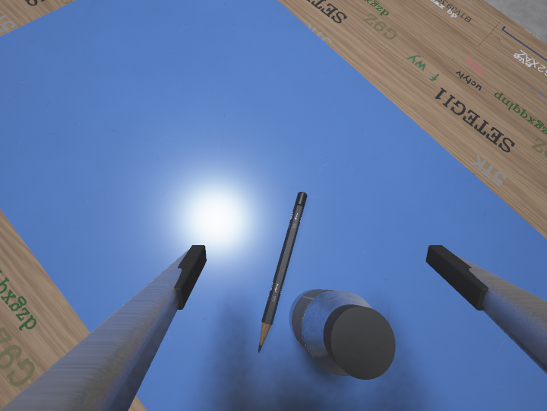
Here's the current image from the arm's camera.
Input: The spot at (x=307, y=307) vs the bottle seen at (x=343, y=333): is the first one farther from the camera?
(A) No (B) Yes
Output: B
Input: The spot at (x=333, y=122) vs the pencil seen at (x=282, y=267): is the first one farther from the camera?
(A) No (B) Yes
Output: B
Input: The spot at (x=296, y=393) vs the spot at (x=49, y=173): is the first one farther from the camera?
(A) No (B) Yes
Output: A
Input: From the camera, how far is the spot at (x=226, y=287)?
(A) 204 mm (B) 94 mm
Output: A
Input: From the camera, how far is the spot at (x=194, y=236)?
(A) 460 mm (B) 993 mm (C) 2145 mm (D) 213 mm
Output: D
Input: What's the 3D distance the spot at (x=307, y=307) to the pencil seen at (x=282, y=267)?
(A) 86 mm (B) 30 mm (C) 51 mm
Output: C
